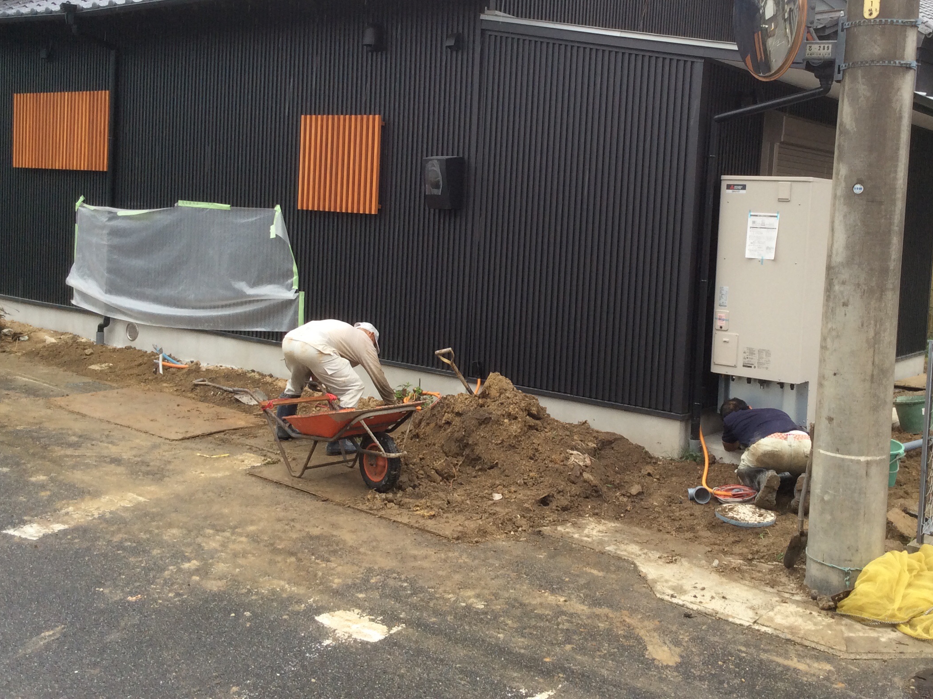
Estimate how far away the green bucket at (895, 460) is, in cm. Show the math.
Edges: (896, 440), (893, 486)
True size ≈ 34.5 cm
Apparent size = √((896 - 893)² + (486 - 440)²) = 46 px
Focal length ≈ 930 px
Depth = focal length · true size / apparent size = 930 · 34.5 / 46 = 697.5 cm
